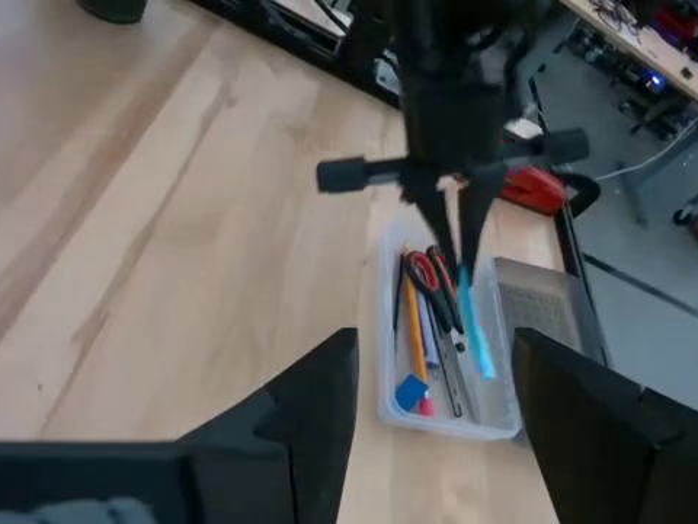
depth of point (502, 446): 16.7 in
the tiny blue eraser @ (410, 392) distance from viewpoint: 15.5 in
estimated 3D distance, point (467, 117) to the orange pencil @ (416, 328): 8.7 in
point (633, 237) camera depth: 102.1 in
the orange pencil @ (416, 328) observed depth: 17.5 in
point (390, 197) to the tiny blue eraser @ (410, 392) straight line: 9.7 in
